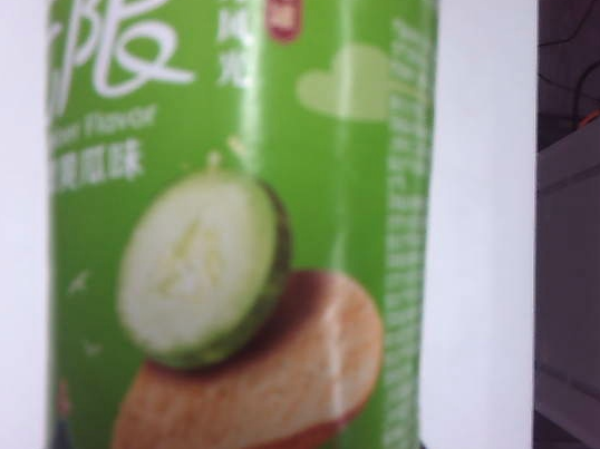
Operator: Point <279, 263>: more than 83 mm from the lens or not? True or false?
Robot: false
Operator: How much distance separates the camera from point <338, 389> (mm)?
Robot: ~64 mm
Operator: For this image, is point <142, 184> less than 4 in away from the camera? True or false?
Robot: true
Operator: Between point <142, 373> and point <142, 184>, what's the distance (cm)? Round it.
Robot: ~2 cm
